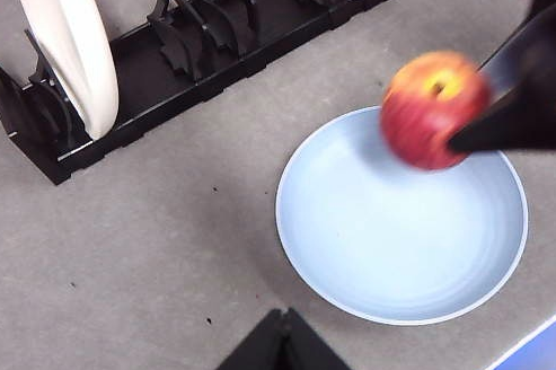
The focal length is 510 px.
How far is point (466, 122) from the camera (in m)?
0.334
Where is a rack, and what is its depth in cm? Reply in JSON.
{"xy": [185, 45], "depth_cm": 51.3}
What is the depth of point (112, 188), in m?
0.481
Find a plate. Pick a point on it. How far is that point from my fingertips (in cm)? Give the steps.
Where the fingertips would meet: pixel (286, 345), depth ≈ 12.3 cm
Plate: pixel (400, 234), depth ≈ 42.4 cm
Forward = object depth - fingertip depth = 42.4 - 12.3 = 30.1 cm
Right of the fingertips ≈ 9.7 cm
Down from the fingertips ≈ -2.0 cm
Total distance = sqrt(forward^2 + right^2 + down^2) = sqrt(30.1^2 + 9.7^2 + (-2.0)^2) = 31.7 cm
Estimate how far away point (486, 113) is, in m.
0.319
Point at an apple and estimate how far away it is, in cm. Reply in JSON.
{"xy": [432, 108], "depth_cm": 33.9}
